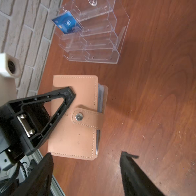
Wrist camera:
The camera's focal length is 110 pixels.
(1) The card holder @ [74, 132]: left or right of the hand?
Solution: Left, I think.
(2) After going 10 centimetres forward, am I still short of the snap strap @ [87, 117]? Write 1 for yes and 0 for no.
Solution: 0
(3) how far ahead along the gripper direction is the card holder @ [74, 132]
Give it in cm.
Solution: 5.3 centimetres forward.
